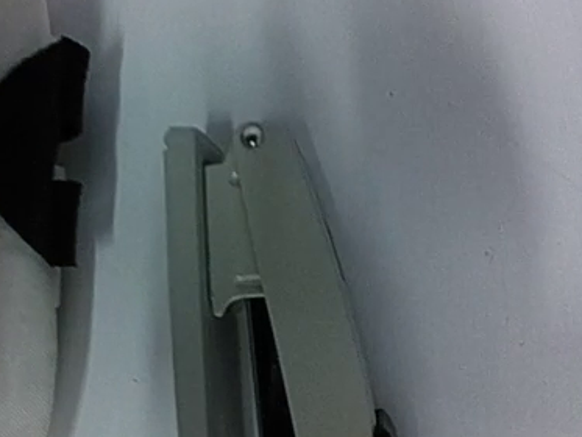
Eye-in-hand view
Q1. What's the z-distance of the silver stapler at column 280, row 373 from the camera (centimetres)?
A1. 13.3 centimetres

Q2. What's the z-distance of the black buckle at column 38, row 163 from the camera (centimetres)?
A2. 14.1 centimetres

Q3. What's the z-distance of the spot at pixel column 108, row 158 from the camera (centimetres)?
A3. 17.9 centimetres

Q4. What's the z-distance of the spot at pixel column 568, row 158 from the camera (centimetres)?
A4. 14.1 centimetres

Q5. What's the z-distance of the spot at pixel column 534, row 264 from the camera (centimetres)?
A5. 14.1 centimetres

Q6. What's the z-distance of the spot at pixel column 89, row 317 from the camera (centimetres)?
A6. 17.4 centimetres

